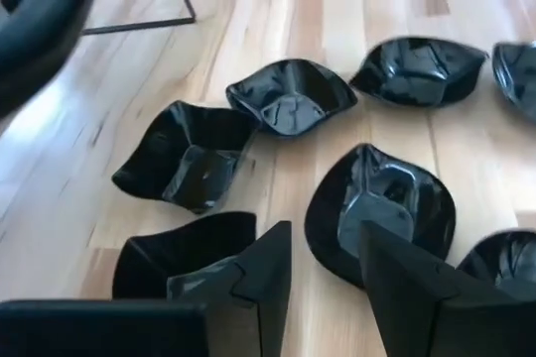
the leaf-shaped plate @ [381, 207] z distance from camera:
8.6 inches
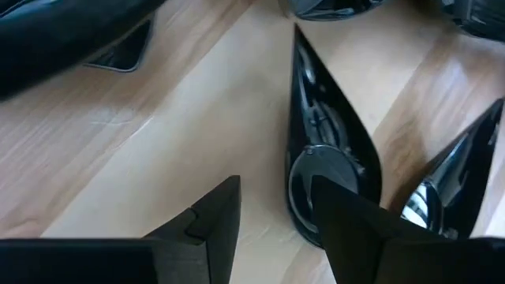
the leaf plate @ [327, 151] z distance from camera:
4.4 inches
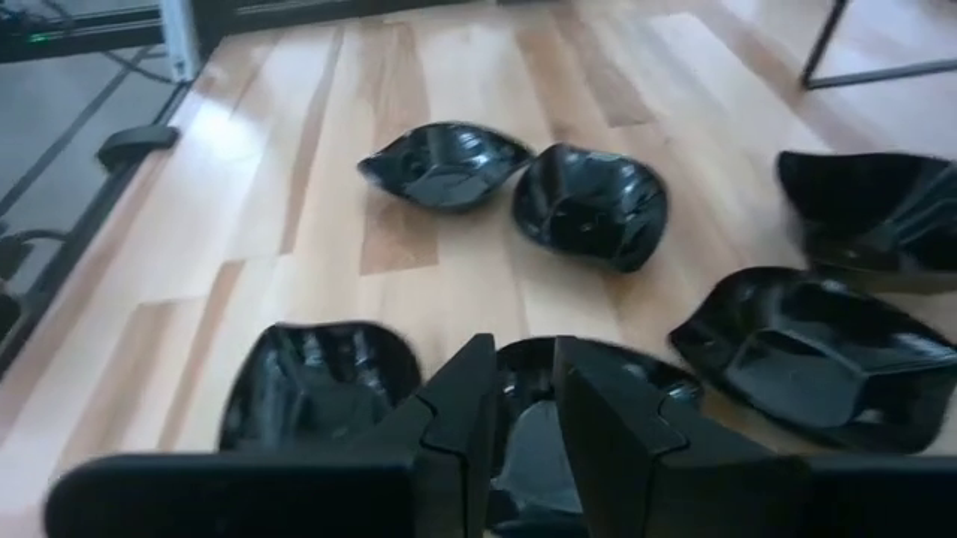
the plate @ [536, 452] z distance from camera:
7.4 inches
